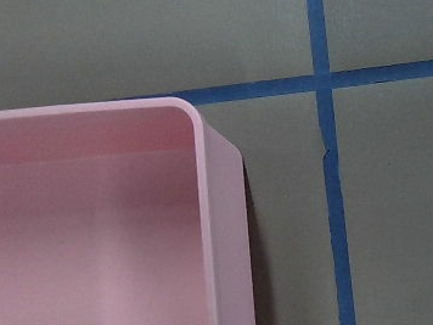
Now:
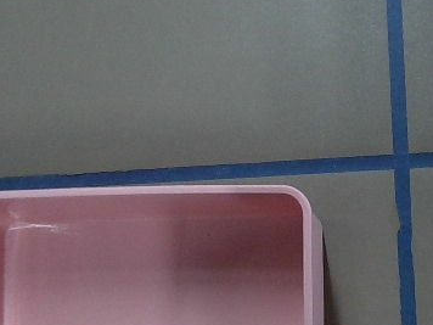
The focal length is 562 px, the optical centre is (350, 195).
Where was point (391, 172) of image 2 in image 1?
[312, 94]
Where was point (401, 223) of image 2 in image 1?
[326, 148]
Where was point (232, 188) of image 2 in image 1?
[114, 104]
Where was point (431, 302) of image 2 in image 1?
[362, 229]
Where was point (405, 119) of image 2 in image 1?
[324, 36]
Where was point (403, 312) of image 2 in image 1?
[333, 241]
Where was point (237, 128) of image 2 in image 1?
[144, 56]
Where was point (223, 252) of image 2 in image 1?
[138, 191]
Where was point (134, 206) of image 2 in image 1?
[25, 141]
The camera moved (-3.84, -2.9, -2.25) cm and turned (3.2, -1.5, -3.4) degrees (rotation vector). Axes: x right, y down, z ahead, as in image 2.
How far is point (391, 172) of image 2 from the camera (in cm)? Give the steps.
Same point in image 1: (312, 94)
Lens distortion: small
With the camera's turn undone = (312, 94) rotated by (-3.2, 1.5, 3.4) degrees = (332, 125)
Disparity in x = 332 - 391 = -59 px
Pixels from centre = 332 - 350 = -18 px
Depth = (focal length × move right - pixels from centre × move ahead) / disparity = (562 × (-3.84) - (-18) × (-2.25)) / (-59) = (-2158.08 - 40.5) / (-59) = -2198.58 / (-59) = 37.3 cm
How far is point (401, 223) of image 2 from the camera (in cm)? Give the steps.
Same point in image 1: (326, 148)
Lens distortion: small
With the camera's turn undone = (326, 148) rotated by (-3.2, 1.5, 3.4) degrees = (343, 179)
Disparity in x = 343 - 401 = -58 px
Pixels from centre = 343 - 350 = -7 px
Depth = (focal length × move right - pixels from centre × move ahead) / disparity = (562 × (-3.84) - (-7) × (-2.25)) / (-58) = (-2158.08 - 15.75) / (-58) = -2173.83 / (-58) = 37.5 cm
